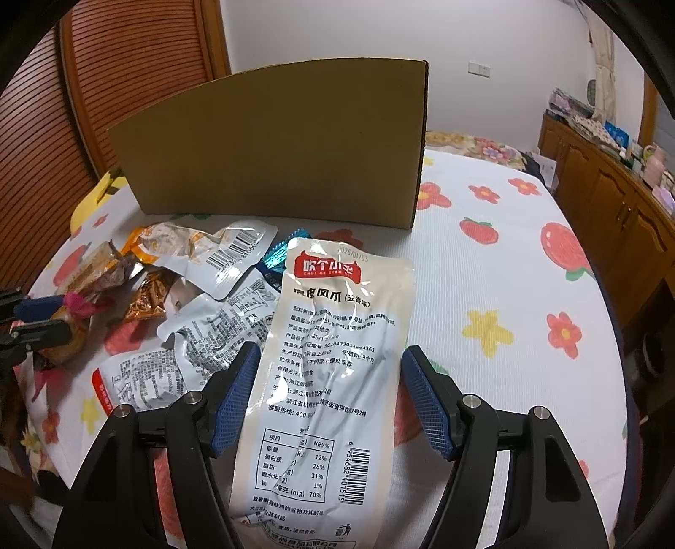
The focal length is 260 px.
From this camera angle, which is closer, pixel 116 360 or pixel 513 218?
pixel 116 360

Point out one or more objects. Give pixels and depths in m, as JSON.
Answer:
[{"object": "white printed pouch", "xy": [337, 338], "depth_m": 0.111}, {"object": "strawberry-print sheet", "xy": [506, 275], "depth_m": 0.151}]

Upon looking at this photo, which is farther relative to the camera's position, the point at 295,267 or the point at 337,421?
the point at 295,267

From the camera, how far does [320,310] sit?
123 mm

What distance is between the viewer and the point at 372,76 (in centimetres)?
10.9

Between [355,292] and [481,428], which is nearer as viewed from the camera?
[481,428]

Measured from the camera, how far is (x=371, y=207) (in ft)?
0.592

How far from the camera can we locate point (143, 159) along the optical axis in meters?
0.185

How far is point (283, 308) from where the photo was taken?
0.407 feet

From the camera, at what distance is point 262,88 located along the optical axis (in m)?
0.125

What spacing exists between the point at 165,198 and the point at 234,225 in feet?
0.413

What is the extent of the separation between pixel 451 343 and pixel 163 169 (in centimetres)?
27.0

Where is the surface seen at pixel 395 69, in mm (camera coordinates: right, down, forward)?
(35, -112, 103)

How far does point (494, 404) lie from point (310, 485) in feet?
0.302

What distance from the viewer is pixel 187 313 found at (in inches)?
5.10

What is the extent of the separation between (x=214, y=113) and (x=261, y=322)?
0.147 metres

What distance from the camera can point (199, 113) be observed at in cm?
14.3

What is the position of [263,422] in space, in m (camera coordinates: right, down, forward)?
(-0.026, 0.055, 0.087)
